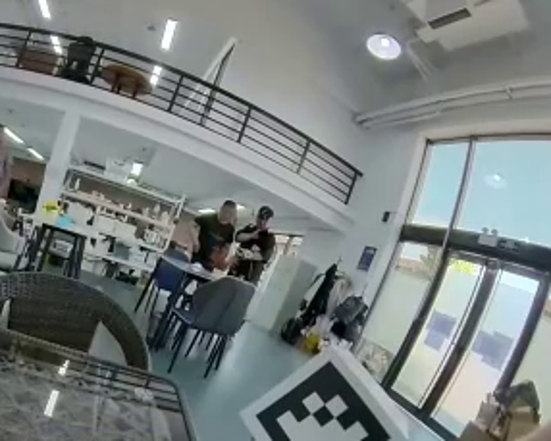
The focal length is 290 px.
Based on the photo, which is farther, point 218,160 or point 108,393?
point 218,160

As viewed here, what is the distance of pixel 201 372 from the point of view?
2.226 meters

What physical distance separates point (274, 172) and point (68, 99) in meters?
3.488

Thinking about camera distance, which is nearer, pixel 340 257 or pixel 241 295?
pixel 241 295

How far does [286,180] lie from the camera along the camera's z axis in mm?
5488

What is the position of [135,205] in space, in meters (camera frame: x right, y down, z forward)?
(-2.253, -0.367, 4.638)

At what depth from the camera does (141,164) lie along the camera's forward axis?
5.957 metres

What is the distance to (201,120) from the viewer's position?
5062 mm

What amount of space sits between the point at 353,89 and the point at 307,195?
8.556ft

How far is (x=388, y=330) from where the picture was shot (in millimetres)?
4871

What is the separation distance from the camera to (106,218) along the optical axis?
4.105 metres

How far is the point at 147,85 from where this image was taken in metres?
4.759

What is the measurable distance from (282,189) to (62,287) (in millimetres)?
4927

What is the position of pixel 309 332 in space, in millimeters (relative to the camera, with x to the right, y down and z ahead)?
(676, 1885, 5107)

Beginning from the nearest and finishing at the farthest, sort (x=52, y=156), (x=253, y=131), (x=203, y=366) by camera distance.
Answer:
(x=203, y=366) < (x=52, y=156) < (x=253, y=131)

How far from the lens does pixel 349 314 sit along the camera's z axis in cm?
457.0

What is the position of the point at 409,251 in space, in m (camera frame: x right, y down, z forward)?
(2.325, 0.419, 5.392)

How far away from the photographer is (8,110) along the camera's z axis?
4275 millimetres

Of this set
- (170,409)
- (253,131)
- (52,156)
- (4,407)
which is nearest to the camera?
(4,407)

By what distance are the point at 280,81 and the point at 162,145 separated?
265.3 cm

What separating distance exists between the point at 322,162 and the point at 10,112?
610.5 cm

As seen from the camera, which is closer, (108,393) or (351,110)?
(108,393)

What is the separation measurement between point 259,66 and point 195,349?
5173 millimetres
